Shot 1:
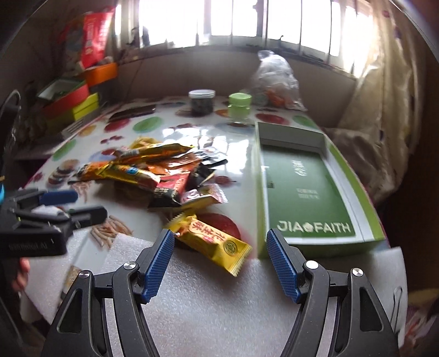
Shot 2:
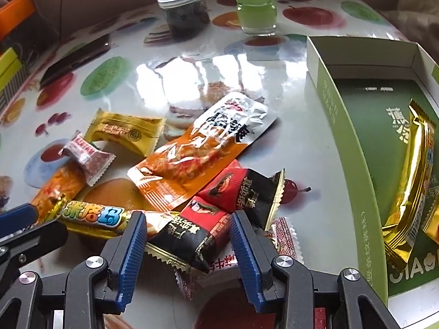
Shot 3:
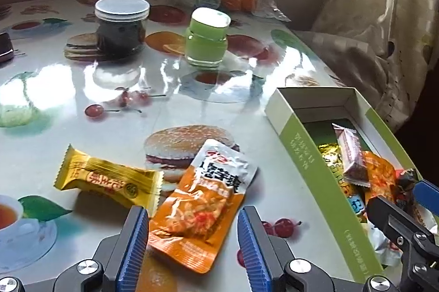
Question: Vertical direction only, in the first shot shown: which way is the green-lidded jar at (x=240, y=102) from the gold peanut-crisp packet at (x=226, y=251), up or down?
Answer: up

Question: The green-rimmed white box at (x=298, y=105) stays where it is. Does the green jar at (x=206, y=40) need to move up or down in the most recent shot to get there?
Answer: down

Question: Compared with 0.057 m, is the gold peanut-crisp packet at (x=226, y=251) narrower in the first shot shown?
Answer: yes

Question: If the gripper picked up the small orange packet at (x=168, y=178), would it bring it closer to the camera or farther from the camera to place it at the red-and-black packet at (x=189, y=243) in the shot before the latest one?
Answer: closer

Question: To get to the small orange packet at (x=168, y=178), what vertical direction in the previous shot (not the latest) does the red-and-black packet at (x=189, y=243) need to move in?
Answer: up

